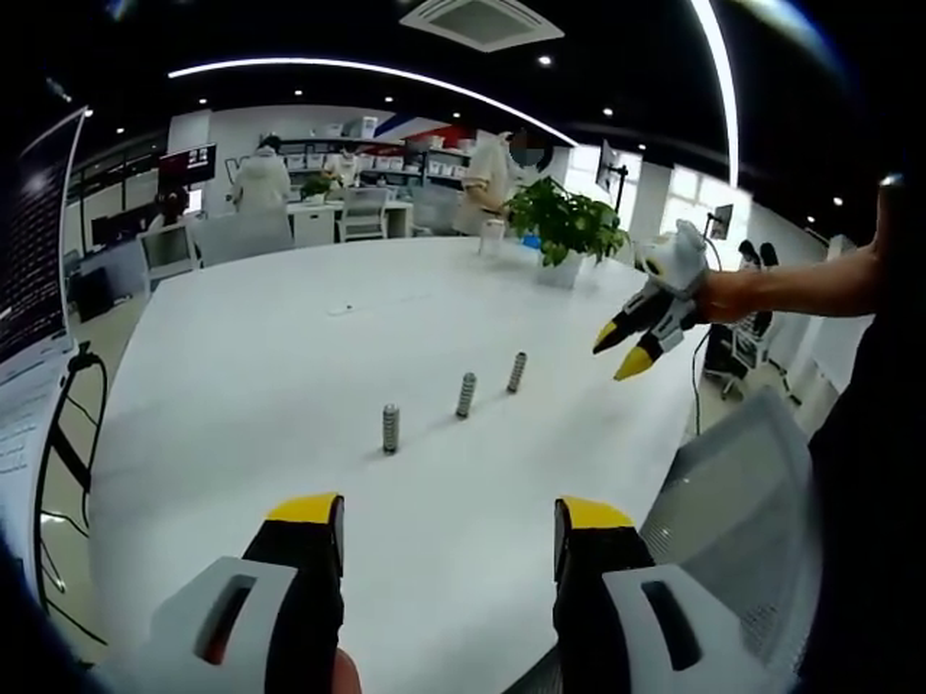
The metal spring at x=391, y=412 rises 57 millimetres from the table.
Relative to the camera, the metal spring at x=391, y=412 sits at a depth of 268 millimetres.
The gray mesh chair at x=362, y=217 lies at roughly 2795 millimetres from the camera.
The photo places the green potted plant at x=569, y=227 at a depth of 779 millimetres.
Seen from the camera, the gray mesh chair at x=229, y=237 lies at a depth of 911 millimetres.
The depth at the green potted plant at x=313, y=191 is 2896 millimetres.
